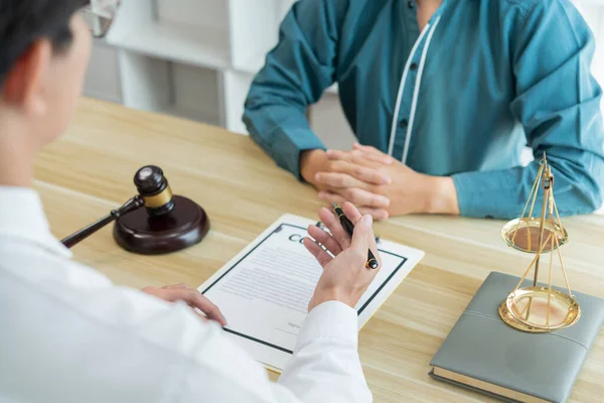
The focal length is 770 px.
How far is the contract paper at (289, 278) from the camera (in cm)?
129.5
